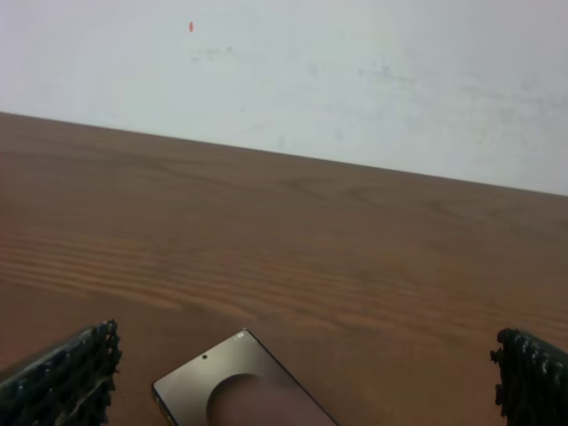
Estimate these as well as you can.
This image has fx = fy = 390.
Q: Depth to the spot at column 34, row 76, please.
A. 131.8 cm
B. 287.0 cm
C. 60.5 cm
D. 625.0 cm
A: C
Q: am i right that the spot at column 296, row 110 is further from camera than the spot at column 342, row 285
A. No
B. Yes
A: B
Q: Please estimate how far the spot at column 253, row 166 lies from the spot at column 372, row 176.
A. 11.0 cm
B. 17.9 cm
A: B
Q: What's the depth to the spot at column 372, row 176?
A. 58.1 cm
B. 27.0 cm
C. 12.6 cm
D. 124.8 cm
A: A
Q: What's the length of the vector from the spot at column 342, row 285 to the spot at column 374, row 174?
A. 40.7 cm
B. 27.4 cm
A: B
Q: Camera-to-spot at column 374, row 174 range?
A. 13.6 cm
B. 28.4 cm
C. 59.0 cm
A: C
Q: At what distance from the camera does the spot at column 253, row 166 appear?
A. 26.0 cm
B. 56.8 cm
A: B
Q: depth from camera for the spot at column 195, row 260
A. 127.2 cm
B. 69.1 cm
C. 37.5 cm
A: C
